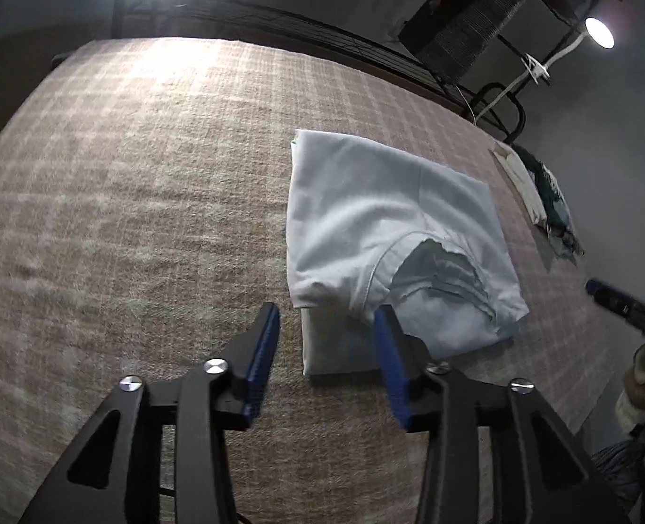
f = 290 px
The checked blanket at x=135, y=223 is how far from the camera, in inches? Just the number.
7.1
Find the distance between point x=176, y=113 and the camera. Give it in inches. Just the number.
9.4
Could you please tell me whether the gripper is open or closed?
The gripper is open.
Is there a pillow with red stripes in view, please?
No, there isn't.
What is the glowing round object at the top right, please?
A lit lamp
